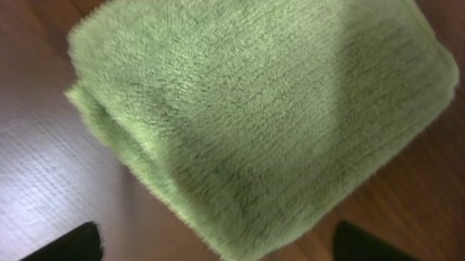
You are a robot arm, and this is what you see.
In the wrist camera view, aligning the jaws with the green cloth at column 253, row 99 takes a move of 2 cm right and 4 cm up.
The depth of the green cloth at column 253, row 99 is 13 cm.
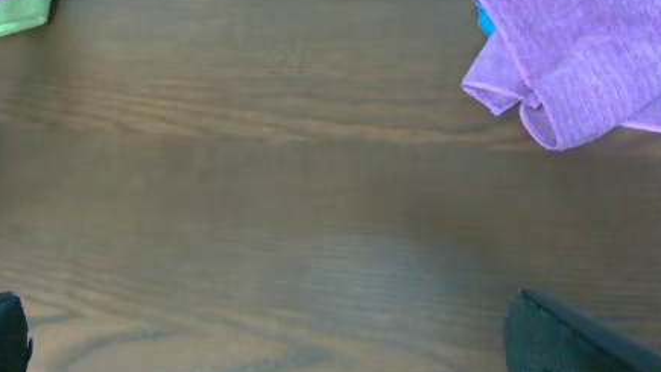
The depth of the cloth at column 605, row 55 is 38 cm.
